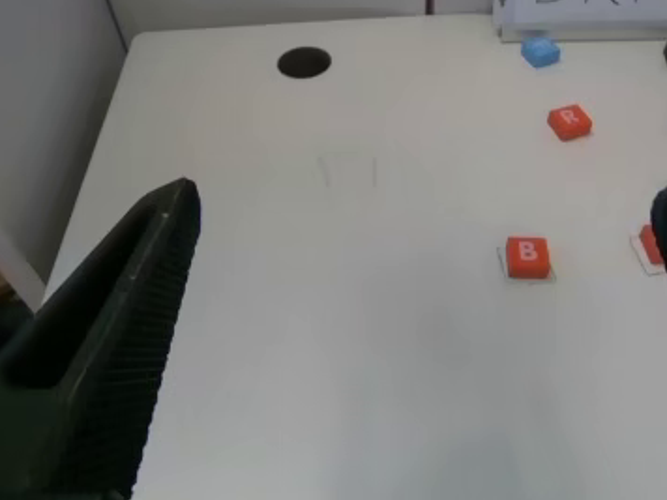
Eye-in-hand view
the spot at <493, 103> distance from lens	59.2cm.
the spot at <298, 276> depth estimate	48.0cm.
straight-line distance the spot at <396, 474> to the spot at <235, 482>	10.0cm.
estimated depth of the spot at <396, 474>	38.0cm.
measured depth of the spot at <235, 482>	38.6cm.
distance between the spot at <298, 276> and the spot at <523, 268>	17.4cm.
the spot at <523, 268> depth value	45.4cm.
